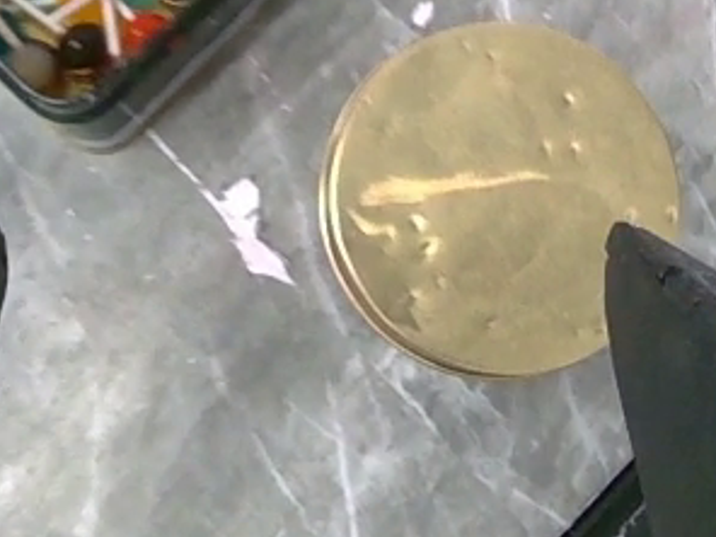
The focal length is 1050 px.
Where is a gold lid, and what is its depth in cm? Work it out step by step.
Position in the image: (499, 153)
Opposite edges: (399, 343), (589, 46)
Apparent size = √((589 - 399)² + (343 - 46)²) = 353 px
Physical size ≈ 8.4 cm
Distance = focal length × physical size / apparent size = 1050 × 8.4 / 353 = 25.0 cm
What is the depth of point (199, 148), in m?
0.31
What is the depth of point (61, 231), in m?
0.30
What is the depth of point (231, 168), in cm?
30.5
